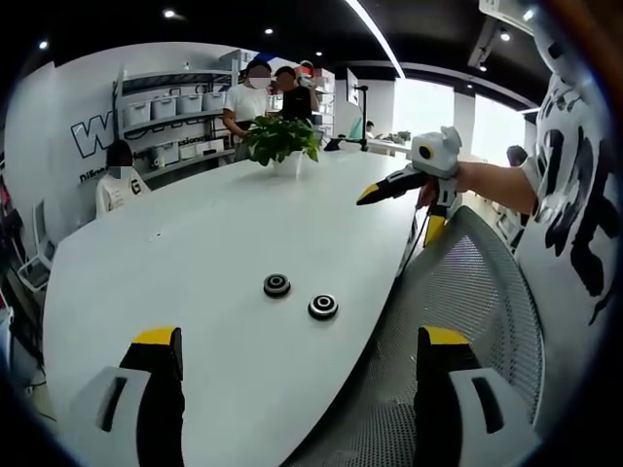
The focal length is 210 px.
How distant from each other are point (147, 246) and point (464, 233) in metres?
0.73

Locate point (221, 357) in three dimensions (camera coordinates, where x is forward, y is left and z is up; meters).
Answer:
(0.233, 0.121, -0.168)

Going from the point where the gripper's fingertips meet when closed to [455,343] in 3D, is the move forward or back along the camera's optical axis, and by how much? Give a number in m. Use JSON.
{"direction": "back", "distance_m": 0.044}

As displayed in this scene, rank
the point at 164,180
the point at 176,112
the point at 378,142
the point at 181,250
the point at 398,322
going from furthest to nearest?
the point at 378,142, the point at 164,180, the point at 176,112, the point at 181,250, the point at 398,322

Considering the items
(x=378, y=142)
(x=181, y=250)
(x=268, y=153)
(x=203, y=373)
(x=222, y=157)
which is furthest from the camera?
(x=378, y=142)

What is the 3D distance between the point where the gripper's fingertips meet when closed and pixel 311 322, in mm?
191

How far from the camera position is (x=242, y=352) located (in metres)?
0.24

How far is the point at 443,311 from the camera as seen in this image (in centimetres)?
20.5

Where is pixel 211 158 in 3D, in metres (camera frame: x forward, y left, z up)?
(2.406, 1.295, 1.054)

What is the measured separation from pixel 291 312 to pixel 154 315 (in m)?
0.26

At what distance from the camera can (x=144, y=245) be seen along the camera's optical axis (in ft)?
1.54

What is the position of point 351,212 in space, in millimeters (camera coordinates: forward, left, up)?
(621, -133, 74)

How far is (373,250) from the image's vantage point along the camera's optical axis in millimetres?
449

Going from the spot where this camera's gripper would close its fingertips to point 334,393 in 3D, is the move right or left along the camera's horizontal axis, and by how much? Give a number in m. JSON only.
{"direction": "right", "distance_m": 0.028}

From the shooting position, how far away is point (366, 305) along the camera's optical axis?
0.32 metres

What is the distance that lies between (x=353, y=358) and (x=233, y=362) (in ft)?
0.54

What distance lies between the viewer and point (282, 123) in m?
0.81

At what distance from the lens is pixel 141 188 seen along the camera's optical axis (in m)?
1.10

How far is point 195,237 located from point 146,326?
291mm

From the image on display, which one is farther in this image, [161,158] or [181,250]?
[161,158]

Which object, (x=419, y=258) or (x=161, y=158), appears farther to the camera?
(x=161, y=158)

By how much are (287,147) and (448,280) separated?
2.633 ft

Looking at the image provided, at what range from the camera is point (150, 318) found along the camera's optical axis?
27.0cm

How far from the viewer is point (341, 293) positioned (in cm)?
34.3

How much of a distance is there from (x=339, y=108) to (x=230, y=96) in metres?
4.56

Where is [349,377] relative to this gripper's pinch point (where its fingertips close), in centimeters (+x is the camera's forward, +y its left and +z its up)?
(9.9, -4.9, -12.2)

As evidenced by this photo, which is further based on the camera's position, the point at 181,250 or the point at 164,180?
the point at 164,180
